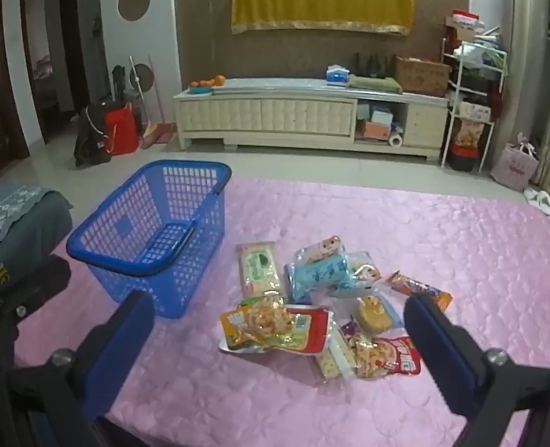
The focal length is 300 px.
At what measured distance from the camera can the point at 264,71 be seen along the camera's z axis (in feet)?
6.042

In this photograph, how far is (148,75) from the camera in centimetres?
190.1

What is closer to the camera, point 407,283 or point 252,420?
point 252,420

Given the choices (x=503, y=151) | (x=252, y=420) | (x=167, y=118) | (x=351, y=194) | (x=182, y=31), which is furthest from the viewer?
(x=167, y=118)

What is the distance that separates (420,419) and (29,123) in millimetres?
3380

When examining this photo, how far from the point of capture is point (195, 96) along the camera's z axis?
5.444 feet

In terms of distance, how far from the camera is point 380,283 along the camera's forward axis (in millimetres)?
432

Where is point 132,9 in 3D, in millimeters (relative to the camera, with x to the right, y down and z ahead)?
(-1074, -1563, 1590)

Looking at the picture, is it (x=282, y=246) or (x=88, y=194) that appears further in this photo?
(x=88, y=194)

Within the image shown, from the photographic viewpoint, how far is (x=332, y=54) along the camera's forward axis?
1.685 metres

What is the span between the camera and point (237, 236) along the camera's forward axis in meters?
0.529

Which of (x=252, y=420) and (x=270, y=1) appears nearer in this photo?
(x=252, y=420)

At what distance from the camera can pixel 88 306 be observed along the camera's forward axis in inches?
15.48

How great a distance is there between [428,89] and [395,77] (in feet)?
0.825

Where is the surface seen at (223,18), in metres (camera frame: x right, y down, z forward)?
(-0.351, -1.367, 1.635)

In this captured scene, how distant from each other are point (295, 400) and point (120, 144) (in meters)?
2.079

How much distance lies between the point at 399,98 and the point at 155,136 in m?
1.713

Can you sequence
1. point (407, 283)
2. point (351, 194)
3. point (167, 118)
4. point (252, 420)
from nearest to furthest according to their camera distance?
point (252, 420)
point (407, 283)
point (351, 194)
point (167, 118)

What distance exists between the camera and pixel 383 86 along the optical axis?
1486 mm

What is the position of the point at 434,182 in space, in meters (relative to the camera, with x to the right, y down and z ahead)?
(0.902, -0.225, 1.496)

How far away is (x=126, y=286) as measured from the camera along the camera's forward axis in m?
0.349

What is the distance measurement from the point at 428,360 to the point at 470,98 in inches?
72.26

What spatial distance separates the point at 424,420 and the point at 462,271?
27.3 cm
